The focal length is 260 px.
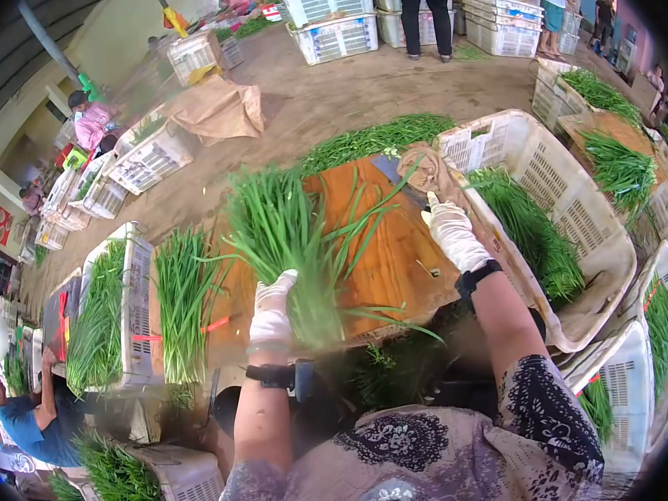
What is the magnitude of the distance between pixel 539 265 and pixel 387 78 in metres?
1.409

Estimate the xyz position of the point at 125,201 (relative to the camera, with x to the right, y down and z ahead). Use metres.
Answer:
(-1.599, -0.378, 1.476)

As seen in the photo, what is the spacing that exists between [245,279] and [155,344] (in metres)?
0.333

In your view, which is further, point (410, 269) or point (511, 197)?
point (511, 197)

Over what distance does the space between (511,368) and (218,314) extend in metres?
0.561

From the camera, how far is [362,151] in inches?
38.96

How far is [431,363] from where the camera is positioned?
66.1 cm

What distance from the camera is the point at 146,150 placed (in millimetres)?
1170

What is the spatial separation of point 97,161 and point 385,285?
102.51 inches

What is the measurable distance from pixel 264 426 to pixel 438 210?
483 millimetres

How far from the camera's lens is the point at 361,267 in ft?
1.677

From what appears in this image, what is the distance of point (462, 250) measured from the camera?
386 millimetres

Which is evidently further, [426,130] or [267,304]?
[426,130]

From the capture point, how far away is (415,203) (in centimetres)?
53.6

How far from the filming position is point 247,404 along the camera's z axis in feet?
1.008

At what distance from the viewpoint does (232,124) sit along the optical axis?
1.263 metres

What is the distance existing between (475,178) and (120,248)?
1.435 meters

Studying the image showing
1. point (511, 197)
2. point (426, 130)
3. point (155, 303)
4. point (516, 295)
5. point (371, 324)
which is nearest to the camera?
point (516, 295)

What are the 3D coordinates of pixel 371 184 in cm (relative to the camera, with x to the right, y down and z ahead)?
(8.9, -15.3, 58.2)

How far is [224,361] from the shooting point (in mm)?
487

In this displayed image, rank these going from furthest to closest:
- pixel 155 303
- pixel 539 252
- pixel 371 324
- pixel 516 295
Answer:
pixel 539 252 > pixel 155 303 > pixel 371 324 > pixel 516 295

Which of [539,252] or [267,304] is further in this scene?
[539,252]

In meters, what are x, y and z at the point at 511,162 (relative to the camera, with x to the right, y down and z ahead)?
(0.721, -0.354, 0.815)
